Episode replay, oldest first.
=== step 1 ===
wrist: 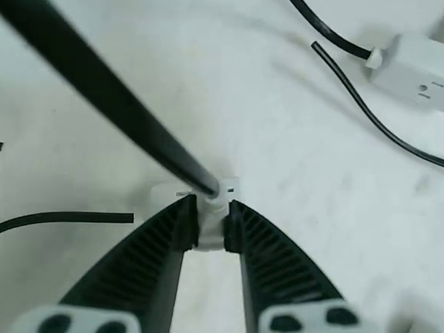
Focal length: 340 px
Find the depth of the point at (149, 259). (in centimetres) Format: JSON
{"result_cm": 9.9}
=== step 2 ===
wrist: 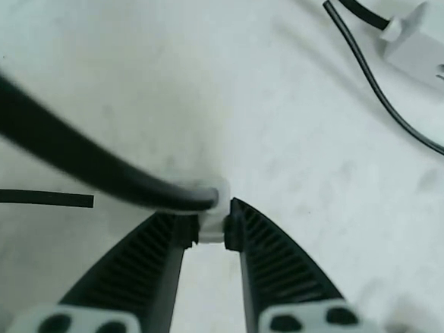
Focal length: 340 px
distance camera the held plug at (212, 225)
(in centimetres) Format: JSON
{"result_cm": 12.7}
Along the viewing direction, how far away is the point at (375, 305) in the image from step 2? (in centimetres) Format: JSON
{"result_cm": 15.5}
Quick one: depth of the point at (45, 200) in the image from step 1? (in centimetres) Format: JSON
{"result_cm": 19.9}
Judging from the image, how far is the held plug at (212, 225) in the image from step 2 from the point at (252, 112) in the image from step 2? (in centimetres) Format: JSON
{"result_cm": 5.3}
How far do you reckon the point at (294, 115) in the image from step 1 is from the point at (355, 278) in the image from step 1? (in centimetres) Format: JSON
{"result_cm": 9.9}
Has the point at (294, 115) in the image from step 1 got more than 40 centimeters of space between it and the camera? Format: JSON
{"result": false}
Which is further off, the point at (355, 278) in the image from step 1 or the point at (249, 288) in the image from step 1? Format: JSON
{"result": "point at (355, 278) in the image from step 1"}
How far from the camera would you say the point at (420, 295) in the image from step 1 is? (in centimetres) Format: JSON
{"result_cm": 19.7}
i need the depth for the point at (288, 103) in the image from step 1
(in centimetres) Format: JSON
{"result_cm": 20.7}
